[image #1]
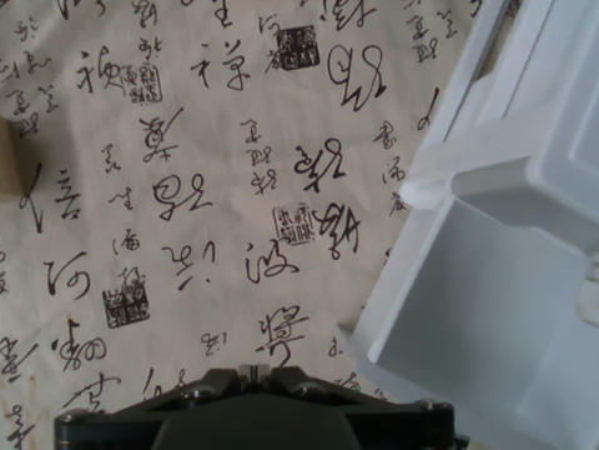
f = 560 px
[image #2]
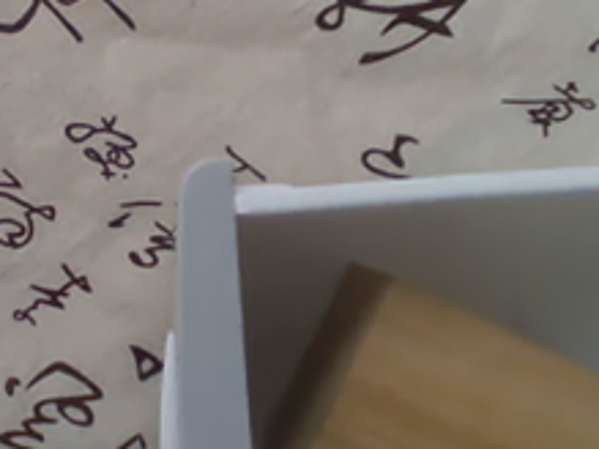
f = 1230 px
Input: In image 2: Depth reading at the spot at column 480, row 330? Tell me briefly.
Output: Looks like 283 mm.
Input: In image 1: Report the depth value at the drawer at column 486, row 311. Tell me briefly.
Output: 430 mm, roughly.
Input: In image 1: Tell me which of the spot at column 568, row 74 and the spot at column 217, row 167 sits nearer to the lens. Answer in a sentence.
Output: The spot at column 568, row 74 is nearer.
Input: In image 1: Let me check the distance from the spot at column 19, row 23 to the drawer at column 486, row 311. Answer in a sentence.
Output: They're about 393 mm apart.
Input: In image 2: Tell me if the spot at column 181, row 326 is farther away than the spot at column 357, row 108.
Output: No
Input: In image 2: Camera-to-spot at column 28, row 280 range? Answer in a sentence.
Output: The camera is 325 mm from the spot at column 28, row 280.
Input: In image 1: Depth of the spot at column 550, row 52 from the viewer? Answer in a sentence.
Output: It's roughly 313 mm from the lens.
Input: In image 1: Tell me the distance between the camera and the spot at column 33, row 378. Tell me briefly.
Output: About 405 mm from the camera.
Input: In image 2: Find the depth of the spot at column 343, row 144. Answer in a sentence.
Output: The depth is 338 mm.
